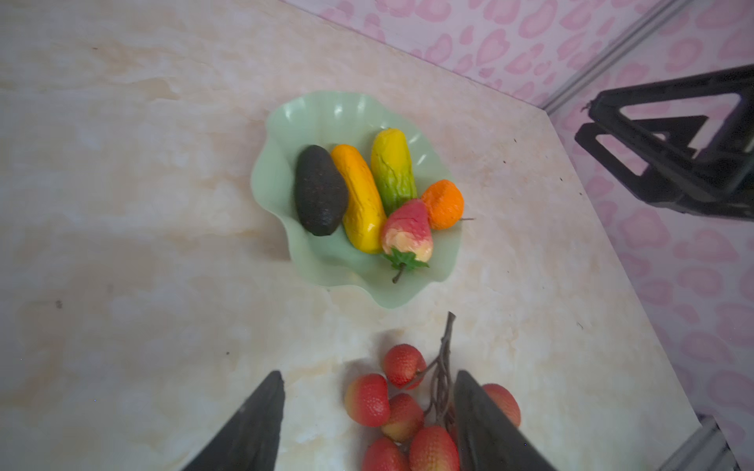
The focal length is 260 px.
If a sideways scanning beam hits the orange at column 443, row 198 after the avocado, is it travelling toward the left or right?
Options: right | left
right
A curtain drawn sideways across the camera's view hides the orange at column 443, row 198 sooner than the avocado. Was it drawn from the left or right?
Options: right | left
right
